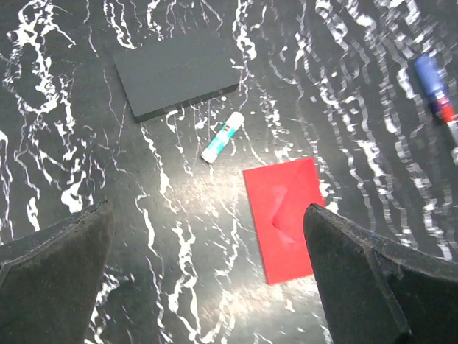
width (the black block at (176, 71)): 0.10 metres
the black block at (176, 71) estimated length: 0.16 metres
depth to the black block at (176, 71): 0.46 metres
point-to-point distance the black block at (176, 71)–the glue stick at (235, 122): 0.11 metres
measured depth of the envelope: 0.47 metres
